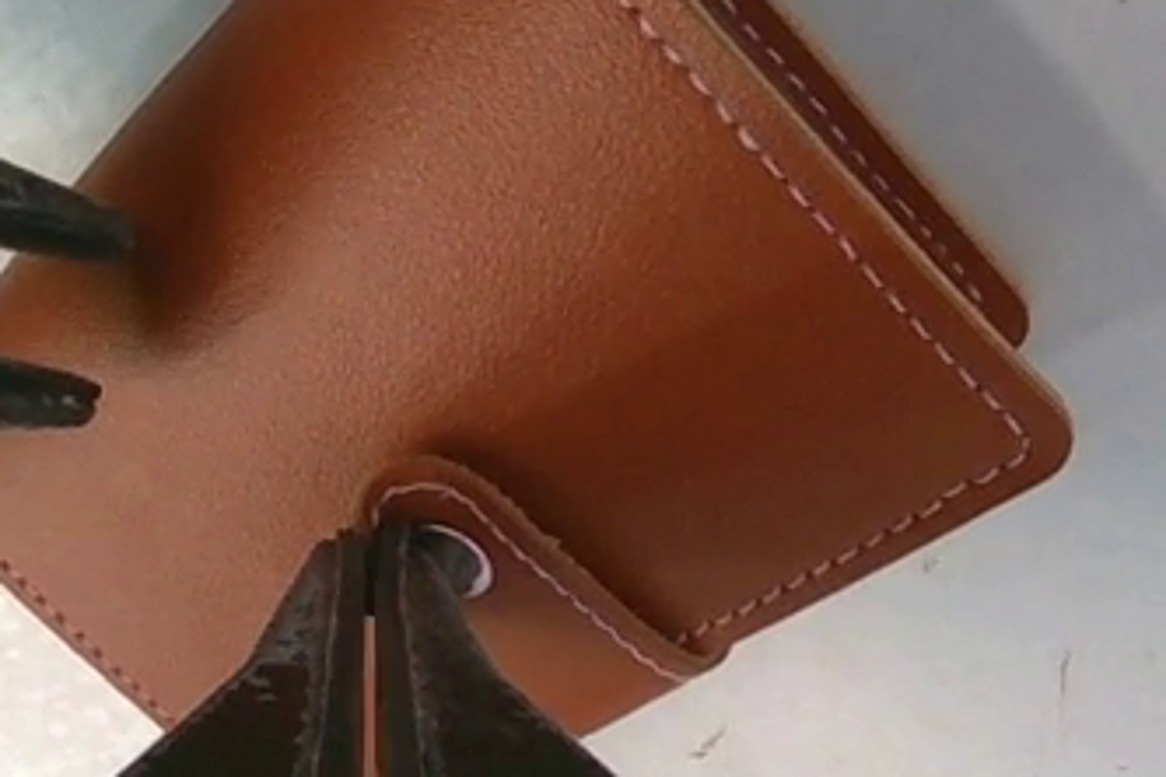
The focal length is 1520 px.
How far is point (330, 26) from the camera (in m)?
0.131
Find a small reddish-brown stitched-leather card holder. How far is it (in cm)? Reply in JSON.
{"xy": [554, 295], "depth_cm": 13.1}
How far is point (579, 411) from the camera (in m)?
0.135
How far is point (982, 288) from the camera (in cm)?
13.6
